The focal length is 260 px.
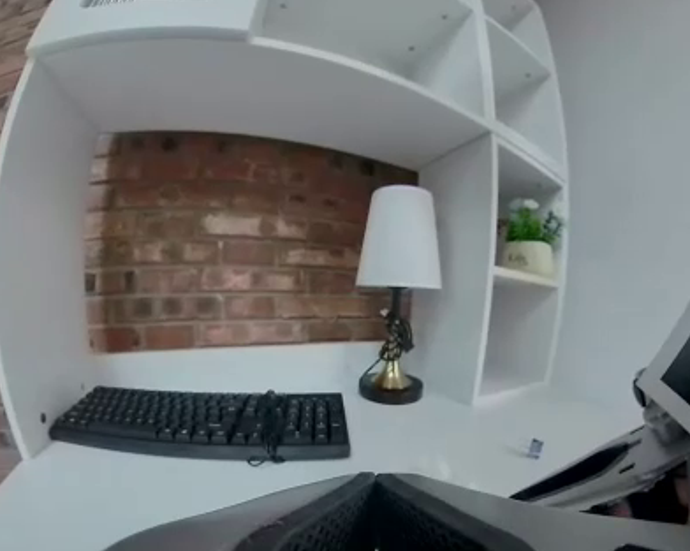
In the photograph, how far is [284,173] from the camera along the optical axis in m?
0.611

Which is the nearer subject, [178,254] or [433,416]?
[433,416]

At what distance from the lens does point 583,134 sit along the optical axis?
513 millimetres

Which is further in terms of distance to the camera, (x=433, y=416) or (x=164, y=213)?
(x=164, y=213)

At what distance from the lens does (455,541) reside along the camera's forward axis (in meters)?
0.043

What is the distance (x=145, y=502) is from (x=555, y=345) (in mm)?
801

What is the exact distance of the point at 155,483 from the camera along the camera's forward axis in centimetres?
19.6

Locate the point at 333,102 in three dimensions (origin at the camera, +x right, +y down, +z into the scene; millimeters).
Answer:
(-22, -286, 425)

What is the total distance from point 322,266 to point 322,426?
1.324 ft

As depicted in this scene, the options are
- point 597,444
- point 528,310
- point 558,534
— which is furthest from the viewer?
point 528,310

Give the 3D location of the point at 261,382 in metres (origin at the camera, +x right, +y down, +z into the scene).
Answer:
(-0.173, 0.210, 0.498)

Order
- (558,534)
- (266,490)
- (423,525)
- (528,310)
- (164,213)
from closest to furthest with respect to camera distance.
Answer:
(558,534)
(423,525)
(266,490)
(164,213)
(528,310)

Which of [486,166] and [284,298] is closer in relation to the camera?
[486,166]

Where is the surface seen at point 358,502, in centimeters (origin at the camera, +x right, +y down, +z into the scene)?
(0.3, 8.3, 7.5)

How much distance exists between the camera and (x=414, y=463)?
9.99 inches

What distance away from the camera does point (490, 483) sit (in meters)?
0.208

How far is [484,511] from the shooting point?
5.1 centimetres

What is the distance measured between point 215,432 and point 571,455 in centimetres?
48.2

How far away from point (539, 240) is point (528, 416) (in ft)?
1.244

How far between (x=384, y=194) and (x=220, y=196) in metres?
0.347

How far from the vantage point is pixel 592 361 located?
0.444m

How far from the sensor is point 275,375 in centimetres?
51.0

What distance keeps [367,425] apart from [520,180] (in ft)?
2.055
